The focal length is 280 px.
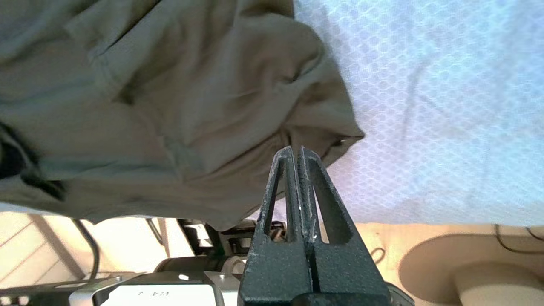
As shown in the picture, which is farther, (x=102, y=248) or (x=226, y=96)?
(x=102, y=248)

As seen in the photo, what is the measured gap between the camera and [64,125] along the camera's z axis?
0.263m

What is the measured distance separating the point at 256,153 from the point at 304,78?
84 millimetres

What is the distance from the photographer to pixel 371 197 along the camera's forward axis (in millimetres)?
269

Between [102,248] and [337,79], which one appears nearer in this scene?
[337,79]

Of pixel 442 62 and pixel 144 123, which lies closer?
pixel 442 62

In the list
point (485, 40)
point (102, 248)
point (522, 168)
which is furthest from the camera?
point (102, 248)

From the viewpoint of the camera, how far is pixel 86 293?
0.484 m

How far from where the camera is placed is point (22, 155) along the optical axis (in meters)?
0.284

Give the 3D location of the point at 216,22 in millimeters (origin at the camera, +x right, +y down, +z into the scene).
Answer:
(-38, -88, 185)

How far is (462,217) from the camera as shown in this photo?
27.4 centimetres

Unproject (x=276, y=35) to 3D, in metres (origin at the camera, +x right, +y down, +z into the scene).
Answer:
(0.002, -0.075, 0.174)

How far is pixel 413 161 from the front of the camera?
0.239 meters

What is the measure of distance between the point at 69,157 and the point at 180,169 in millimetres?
134

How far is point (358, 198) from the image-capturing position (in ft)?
0.899

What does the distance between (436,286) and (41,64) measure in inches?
51.41

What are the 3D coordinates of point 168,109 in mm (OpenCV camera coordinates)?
(-91, -37, 238)

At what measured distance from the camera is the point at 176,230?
0.819 metres

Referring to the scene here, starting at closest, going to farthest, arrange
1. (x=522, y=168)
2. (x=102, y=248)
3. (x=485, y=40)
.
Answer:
(x=485, y=40), (x=522, y=168), (x=102, y=248)

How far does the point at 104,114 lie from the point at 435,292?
127.4 centimetres

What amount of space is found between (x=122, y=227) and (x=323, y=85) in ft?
4.423

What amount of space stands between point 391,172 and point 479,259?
100.8 centimetres

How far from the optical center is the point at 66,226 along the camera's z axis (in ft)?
4.404
